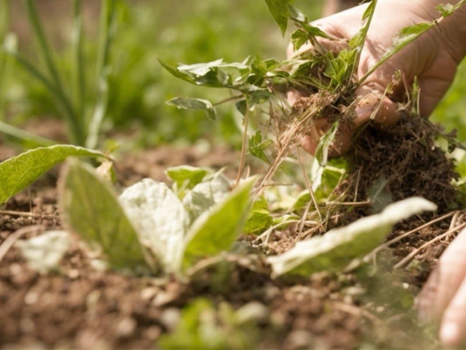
What's the camera depth reading for the uprooted weed near (334, 114) (cm)?
About 71.6 cm

Calculate the distance from the large broad leaf near (345, 240) to the uprooted weed near (334, 114). (Unit: cm)
About 13.2 cm

Pick the nearer of the clump of soil near (404, 161) and the large broad leaf near (345, 240).
The large broad leaf

In the actual world, the spot at pixel (186, 270) is how far from the clump of soil near (404, 161) (cm)?
About 18.9 cm

Given 30 cm, is the spot at pixel (120, 228) nearer the camera than that? (yes/no)
No

